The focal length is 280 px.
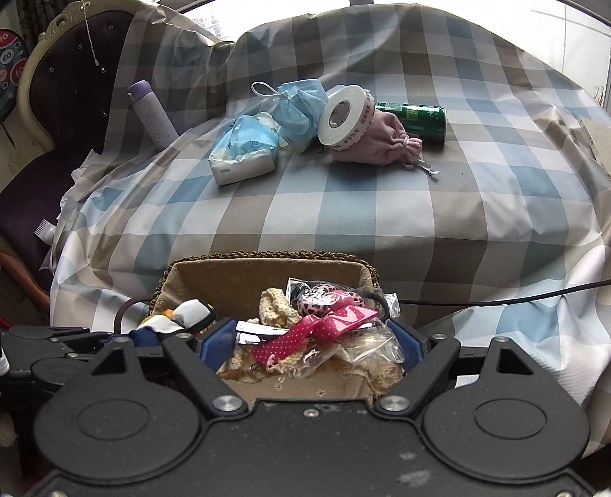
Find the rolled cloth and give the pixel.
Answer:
[191, 314]

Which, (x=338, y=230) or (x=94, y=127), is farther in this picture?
(x=94, y=127)

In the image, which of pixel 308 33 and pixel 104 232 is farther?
pixel 308 33

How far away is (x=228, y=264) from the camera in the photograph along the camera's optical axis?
28.2cm

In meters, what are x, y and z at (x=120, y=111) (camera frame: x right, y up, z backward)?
(-0.509, 0.369, -0.556)

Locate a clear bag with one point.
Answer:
[328, 325]

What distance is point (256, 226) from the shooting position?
318mm

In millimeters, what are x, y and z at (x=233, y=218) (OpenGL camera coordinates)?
(-96, 39, -334)

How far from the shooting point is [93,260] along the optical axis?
35.4 cm

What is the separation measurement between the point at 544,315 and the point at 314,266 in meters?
0.216

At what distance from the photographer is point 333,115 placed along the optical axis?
0.345 meters

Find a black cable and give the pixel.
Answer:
[497, 303]

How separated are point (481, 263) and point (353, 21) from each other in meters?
0.580

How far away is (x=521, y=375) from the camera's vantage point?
5.5cm

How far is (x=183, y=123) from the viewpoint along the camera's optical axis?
2.023 ft

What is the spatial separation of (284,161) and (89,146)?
599 millimetres

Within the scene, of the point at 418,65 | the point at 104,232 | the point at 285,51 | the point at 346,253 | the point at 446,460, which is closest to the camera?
the point at 446,460

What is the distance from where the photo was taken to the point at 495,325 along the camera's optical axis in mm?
198

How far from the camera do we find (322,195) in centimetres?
32.7

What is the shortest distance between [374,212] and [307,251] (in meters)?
0.082
